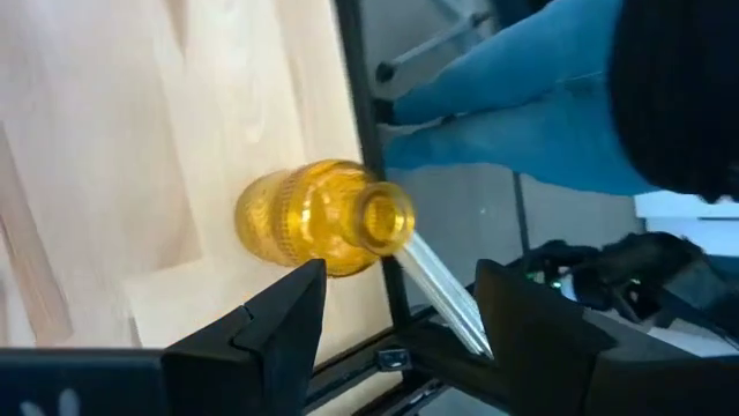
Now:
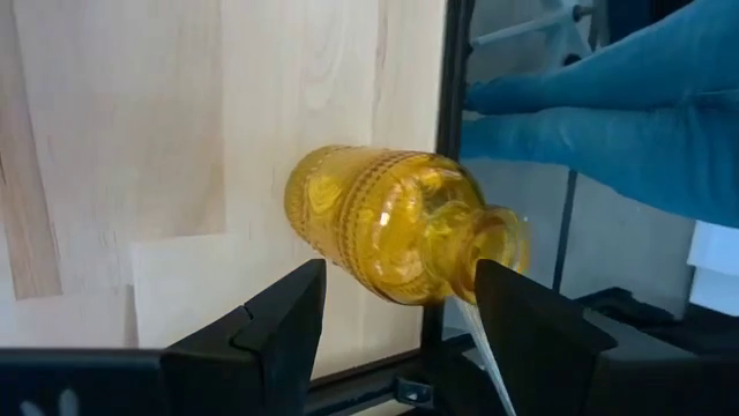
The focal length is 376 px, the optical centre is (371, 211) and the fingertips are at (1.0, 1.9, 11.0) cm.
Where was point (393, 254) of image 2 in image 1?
[322, 242]
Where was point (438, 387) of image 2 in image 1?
[412, 350]
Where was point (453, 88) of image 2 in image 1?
[363, 105]
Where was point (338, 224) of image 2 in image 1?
[276, 231]
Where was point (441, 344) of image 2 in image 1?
[410, 319]
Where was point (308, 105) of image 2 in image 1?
[249, 142]
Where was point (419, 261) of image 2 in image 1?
[344, 241]
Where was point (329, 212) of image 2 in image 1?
[268, 223]
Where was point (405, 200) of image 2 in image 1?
[320, 197]
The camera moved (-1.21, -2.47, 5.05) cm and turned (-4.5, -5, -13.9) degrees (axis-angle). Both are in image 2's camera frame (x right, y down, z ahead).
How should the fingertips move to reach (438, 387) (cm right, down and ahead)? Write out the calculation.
In image 1: (412, 350)
Lens distortion: small
Without the rotation = (412, 350) rotated by (4.5, 5, 13.9) degrees = (413, 328)
Shift in y = 328 - 387 = -59 px
Pixels from centre = 328 - 211 = 117 px
Depth = (focal length * move down - pixels from centre * move ahead) / shift = (376 * (-2.47) - 117 * 5.05) / (-59) = (-928.72 - 590.85) / (-59) = -1519.57 / (-59) = 25.8 cm
Right of the camera = (x - centre x) * depth / focal length = (438 - 371) * 25.8 / 376 = 4.6 cm
Down from the camera = (y - centre y) * depth / focal length = (387 - 211) * 25.8 / 376 = 12.1 cm
From the fingertips = (right, down, depth) - fingertips = (4.6, 12.1, 25.8) - (1.0, 1.9, 11.0) = (3.6, 10.2, 14.8) cm
Between the fingers? no
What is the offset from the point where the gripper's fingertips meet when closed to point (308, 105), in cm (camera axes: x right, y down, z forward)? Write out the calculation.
In image 1: (249, 142)
Lens distortion: small
Without the rotation = (249, 142) rotated by (4.5, 5, 13.9) degrees = (305, 90)
Shift in y = 90 - 105 = -15 px
Pixels from centre = 90 - 211 = -121 px
Depth = (focal length * move down - pixels from centre * move ahead) / shift = (376 * (-2.47) - (-121) * 5.05) / (-15) = (-928.72 - (-611.05)) / (-15) = -317.67 / (-15) = 21.2 cm
Right of the camera = (x - centre x) * depth / focal length = (308 - 371) * 21.2 / 376 = -3.6 cm
Down from the camera = (y - centre y) * depth / focal length = (105 - 211) * 21.2 / 376 = -6.0 cm
From the fingertips = (right, down, depth) - fingertips = (-3.6, -6.0, 21.2) - (1.0, 1.9, 11.0) = (-4.6, -7.9, 10.2) cm
Between the fingers? no
